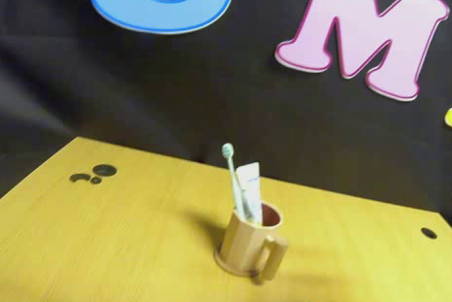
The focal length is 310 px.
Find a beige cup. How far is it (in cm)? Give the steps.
Location: (248, 255)
Edge pixels: (226, 228), (284, 253)
Apparent size = sqrt((284 - 226)**2 + (253 - 228)**2) = 63 px
Physical size ~ 9.5 cm
Depth = focal length * physical size / apparent size = 310 * 9.5 / 63 = 46.7 cm
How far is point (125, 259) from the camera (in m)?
0.440
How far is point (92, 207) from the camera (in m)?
0.532
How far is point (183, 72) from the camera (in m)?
0.620
